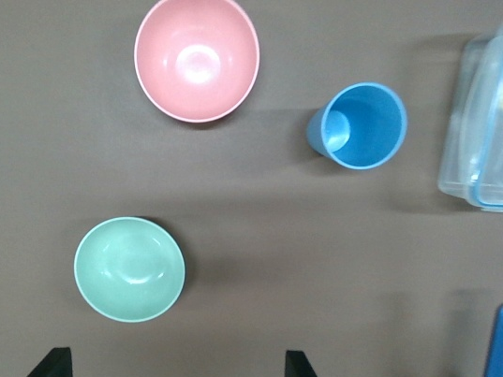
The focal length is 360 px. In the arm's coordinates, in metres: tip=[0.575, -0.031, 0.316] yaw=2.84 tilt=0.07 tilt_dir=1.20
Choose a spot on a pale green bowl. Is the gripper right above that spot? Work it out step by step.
Pale green bowl: at (129, 269)
Going straight down, the gripper lands at: (196, 224)
Gap right in the image: about -0.091 m
Gap up in the image: about -0.061 m
Image right, in the arm's axes = (cos(yaw), sin(yaw)) = (cos(2.84), sin(2.84)) = (-0.955, 0.297)
Image up, in the arm's axes = (-sin(yaw), cos(yaw)) = (-0.297, -0.955)
Move = gap right * image right + gap up * image up = -0.091 * (-0.955, 0.297) + (-0.061) * (-0.297, -0.955) = (0.105, 0.031) m
Goal = tip + move = (0.575, -0.031) + (0.105, 0.031) = (0.680, 0.000) m
Distance to move = sqrt(0.105^2 + 0.031^2) = 0.109 m
Lined up (within 0.02 m)? 0.109 >= 0.02, so no
